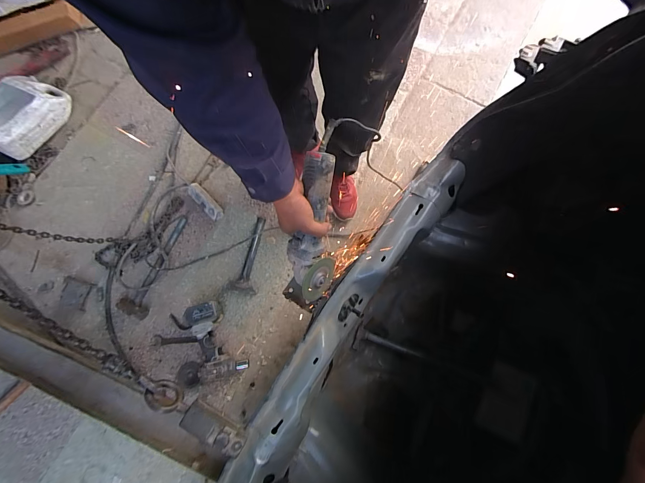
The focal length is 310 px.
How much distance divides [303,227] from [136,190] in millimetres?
1027

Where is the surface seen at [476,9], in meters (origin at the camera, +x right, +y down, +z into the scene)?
(0.714, -1.082, 1.448)

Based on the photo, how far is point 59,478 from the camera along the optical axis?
1040 millimetres

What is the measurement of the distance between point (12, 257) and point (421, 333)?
5.259ft

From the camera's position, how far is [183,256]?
119.6 cm

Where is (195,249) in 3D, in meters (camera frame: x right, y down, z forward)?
(-0.495, 0.033, 1.207)

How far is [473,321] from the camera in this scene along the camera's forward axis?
1.005 m

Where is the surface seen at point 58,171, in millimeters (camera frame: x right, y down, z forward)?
(-1116, -295, 1312)

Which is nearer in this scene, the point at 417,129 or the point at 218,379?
the point at 218,379

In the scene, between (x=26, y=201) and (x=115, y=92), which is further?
(x=115, y=92)

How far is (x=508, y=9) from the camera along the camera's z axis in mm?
1465

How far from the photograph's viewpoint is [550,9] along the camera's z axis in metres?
1.583

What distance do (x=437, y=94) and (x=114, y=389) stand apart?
1651 mm

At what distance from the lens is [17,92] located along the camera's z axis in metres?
1.197

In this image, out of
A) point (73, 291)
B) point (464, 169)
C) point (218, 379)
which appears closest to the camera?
point (464, 169)

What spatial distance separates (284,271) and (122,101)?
1093mm

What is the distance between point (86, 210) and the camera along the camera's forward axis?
1.260 metres

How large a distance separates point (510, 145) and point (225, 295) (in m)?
0.995

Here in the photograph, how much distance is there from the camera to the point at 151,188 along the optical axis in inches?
49.89

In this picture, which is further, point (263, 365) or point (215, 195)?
point (215, 195)

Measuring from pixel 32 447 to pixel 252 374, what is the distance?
80.1 cm

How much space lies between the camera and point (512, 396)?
923mm

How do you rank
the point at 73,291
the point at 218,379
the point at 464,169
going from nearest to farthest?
the point at 464,169 → the point at 218,379 → the point at 73,291
